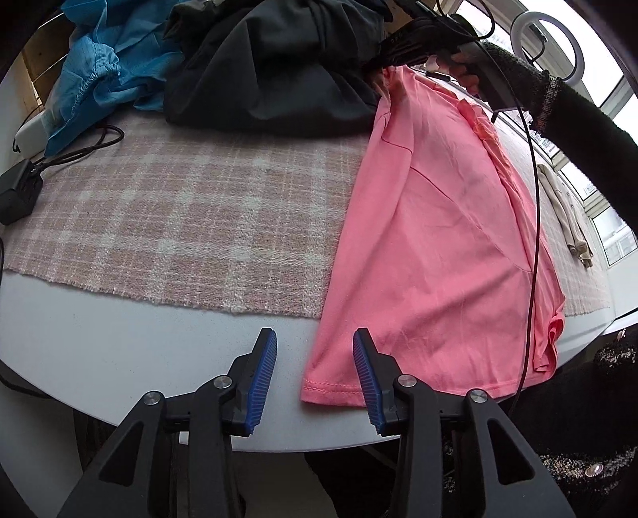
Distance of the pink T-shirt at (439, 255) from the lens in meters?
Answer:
0.174
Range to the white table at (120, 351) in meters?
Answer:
0.098
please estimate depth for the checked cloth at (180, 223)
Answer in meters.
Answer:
0.135
